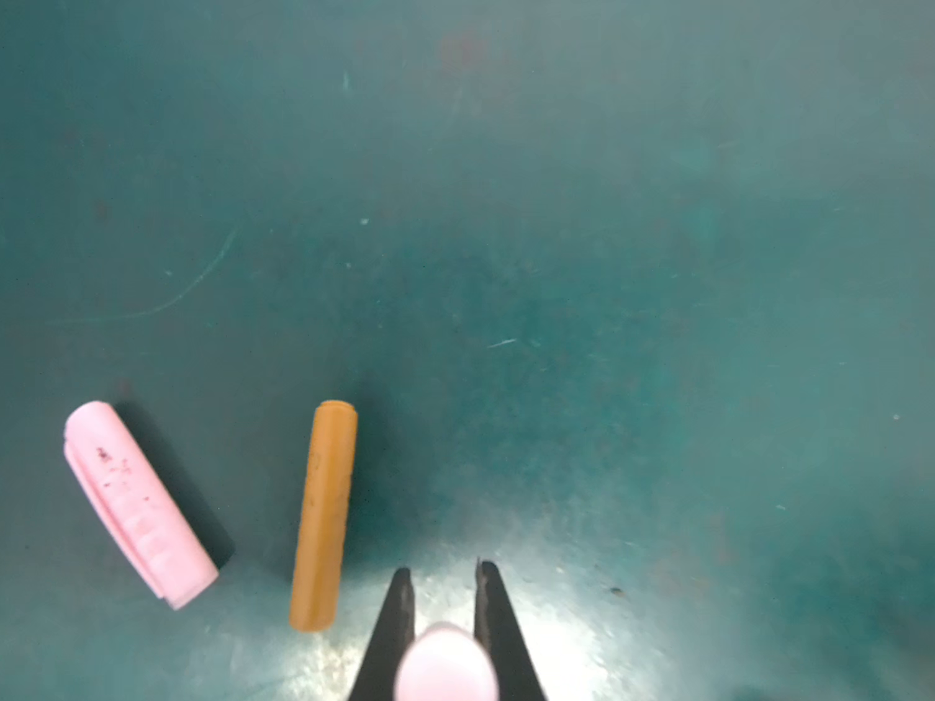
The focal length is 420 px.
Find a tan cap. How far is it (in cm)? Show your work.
Position in the image: (323, 515)
Edge pixels: (301, 514), (347, 519)
Size in pixels = √((347 − 301)² + (519 − 514)²) = 46 px
Real size ≈ 1.3 cm
Distance = focal length × real size / size in pixels = 420 × 1.3 / 46 = 11.9 cm
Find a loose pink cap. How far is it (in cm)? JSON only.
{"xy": [140, 506], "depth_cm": 11.6}
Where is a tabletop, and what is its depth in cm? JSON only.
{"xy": [685, 258], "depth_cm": 15.9}
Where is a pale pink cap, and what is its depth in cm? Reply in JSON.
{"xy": [446, 683], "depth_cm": 6.2}
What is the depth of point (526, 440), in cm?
14.4
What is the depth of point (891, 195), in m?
0.175
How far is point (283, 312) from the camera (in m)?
0.137
